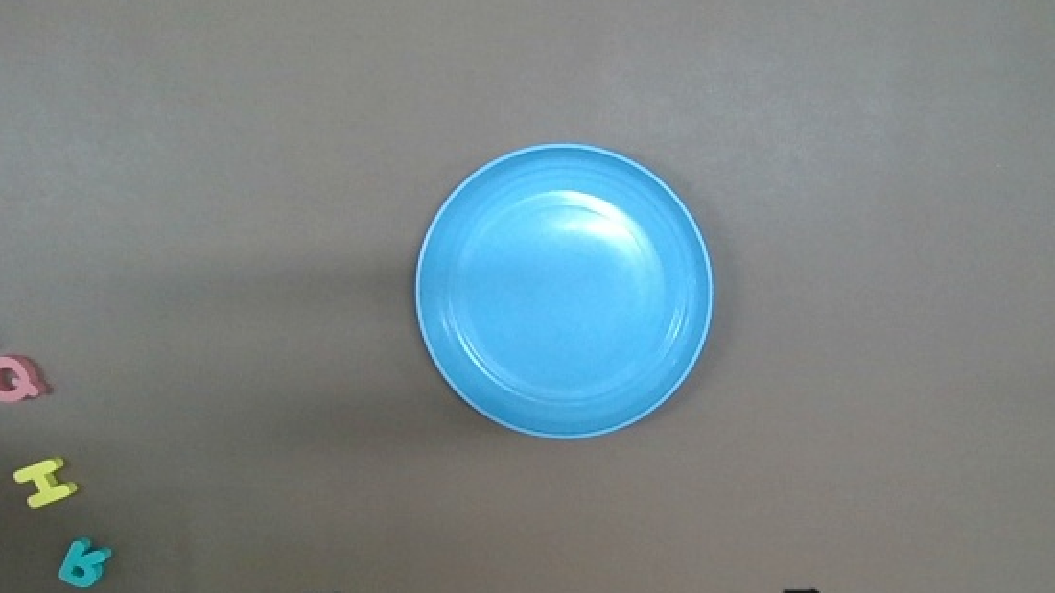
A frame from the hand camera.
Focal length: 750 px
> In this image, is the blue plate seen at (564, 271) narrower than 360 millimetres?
yes
